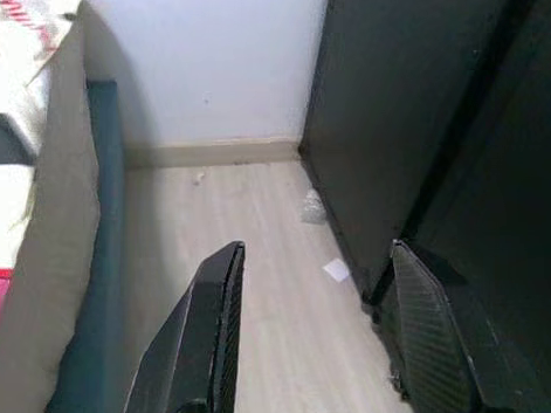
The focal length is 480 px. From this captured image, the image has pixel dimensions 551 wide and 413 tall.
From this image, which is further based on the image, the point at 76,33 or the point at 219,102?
the point at 219,102

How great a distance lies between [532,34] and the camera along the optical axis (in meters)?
0.435

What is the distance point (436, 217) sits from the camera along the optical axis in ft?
2.056

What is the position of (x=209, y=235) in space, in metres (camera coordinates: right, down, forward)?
(-0.134, 0.060, 0.975)

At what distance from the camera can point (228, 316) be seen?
0.082 meters

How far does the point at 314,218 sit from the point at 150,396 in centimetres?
93.5

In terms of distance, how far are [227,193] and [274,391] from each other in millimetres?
442

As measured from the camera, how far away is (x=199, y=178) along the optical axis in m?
1.077

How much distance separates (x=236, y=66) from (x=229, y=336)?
0.903 meters

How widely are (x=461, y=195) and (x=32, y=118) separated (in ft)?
1.583

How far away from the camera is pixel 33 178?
405 mm

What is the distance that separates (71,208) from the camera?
52.2cm

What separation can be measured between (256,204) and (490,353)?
0.971 meters

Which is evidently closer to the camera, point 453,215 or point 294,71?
point 453,215

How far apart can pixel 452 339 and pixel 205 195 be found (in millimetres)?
984

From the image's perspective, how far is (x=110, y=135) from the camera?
0.832 m

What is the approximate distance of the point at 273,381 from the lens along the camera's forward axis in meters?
0.788

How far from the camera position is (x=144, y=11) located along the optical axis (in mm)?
832

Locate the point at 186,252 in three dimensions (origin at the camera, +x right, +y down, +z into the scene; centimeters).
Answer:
(-17.7, 9.1, 94.5)

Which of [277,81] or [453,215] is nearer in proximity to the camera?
[453,215]

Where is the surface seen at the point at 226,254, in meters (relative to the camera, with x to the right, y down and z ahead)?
(-0.010, 0.010, 0.099)

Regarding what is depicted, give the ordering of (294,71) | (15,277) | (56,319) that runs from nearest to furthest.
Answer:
1. (15,277)
2. (56,319)
3. (294,71)

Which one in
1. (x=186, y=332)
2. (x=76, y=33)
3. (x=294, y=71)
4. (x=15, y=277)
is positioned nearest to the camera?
(x=186, y=332)
